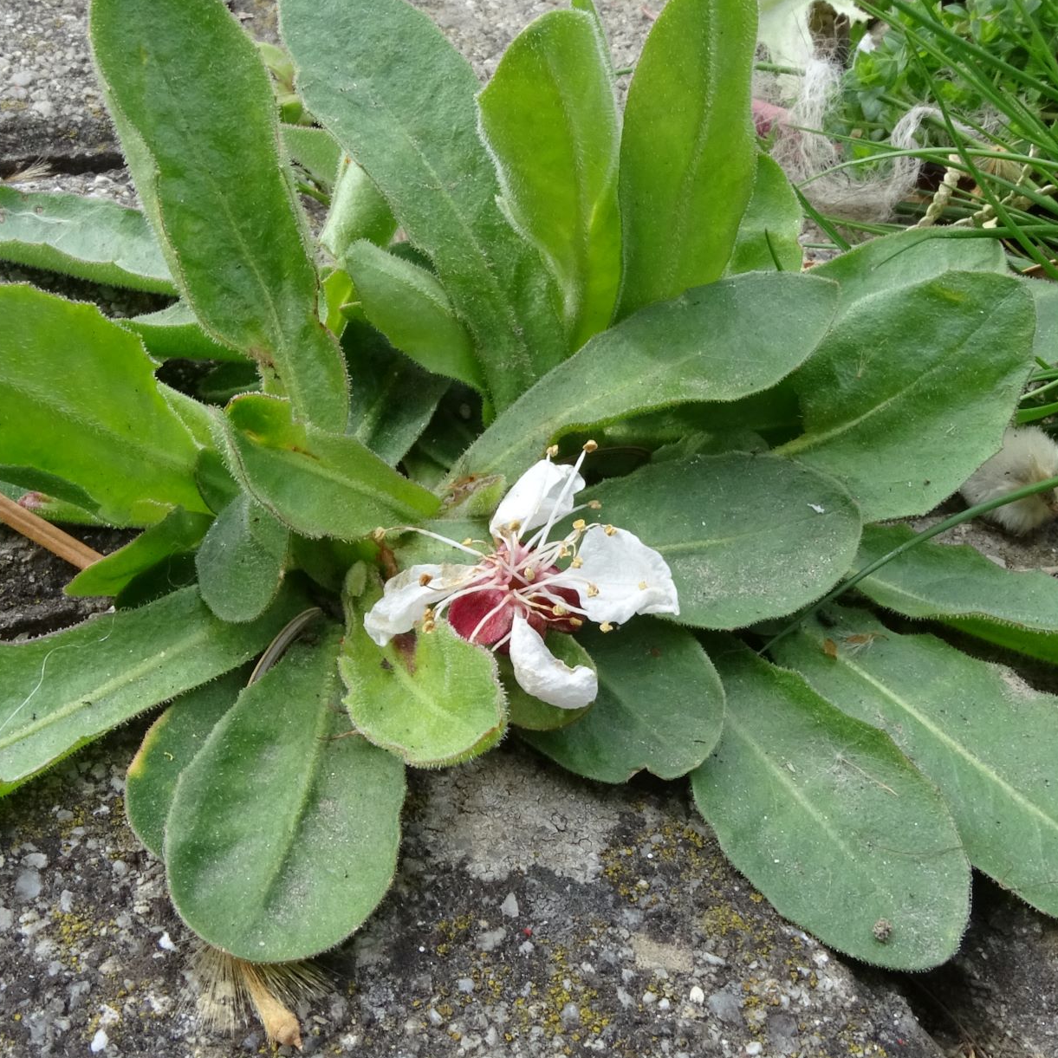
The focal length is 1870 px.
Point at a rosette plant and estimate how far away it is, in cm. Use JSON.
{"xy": [463, 509], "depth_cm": 24.0}
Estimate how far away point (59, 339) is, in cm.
23.0
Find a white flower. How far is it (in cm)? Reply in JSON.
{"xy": [533, 584], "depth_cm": 22.4}
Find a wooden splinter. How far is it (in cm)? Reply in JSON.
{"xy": [28, 525], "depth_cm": 24.6}
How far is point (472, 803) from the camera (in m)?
0.224
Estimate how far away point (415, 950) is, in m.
0.207
